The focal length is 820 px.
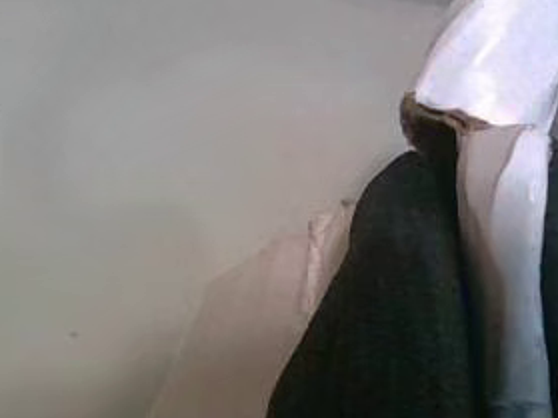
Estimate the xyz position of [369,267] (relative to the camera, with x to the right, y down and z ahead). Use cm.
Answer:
(0.8, 0.5, 6.9)

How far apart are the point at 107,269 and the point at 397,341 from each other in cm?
11.2

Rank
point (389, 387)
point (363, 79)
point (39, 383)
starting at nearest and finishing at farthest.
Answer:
point (389, 387)
point (39, 383)
point (363, 79)

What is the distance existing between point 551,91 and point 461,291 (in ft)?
0.085

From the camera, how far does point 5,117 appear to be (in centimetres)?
19.7

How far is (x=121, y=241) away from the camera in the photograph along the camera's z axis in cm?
17.1

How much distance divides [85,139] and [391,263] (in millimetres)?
134

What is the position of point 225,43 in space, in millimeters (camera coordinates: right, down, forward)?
(-14, -43, 212)

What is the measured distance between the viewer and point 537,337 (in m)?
0.063

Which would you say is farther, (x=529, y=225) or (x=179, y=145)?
(x=179, y=145)

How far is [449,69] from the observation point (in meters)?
0.078

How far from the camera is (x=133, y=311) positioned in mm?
160

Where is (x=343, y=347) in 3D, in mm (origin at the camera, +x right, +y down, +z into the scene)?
(5, 11, 64)

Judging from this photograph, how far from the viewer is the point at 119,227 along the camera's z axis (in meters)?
0.173

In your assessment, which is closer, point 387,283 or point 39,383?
point 387,283

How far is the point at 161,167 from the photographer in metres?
0.184

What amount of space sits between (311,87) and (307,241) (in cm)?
5.4

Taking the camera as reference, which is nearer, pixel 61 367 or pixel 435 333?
pixel 435 333

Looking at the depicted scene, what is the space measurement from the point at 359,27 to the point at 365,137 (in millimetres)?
42

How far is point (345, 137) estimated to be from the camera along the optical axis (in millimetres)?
187

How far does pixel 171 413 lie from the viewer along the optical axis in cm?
14.7

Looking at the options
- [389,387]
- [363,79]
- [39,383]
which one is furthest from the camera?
[363,79]
